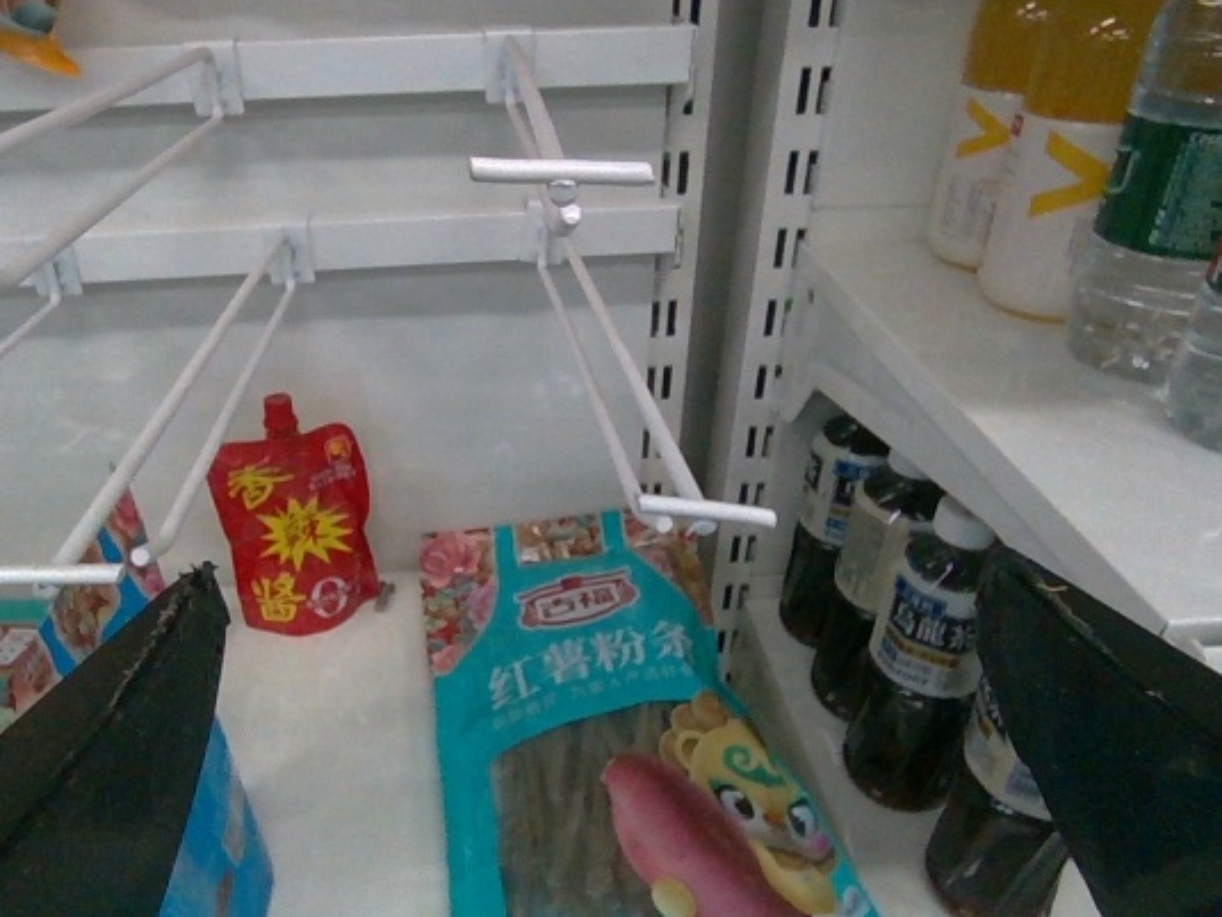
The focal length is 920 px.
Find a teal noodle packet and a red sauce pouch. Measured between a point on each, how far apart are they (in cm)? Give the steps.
Teal noodle packet: at (618, 721), depth ≈ 49.4 cm
Red sauce pouch: at (295, 541), depth ≈ 59.1 cm
Gap in the image plane ≈ 21.4 cm
Depth gap = 59.1 - 49.4 = 9.7 cm
Distance = sqrt(gap in the image plane^2 + depth gap^2) = sqrt(21.4^2 + 9.7^2) = 23.5 cm
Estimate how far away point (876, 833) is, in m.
0.54
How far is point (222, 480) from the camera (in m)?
0.56
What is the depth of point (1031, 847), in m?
0.45
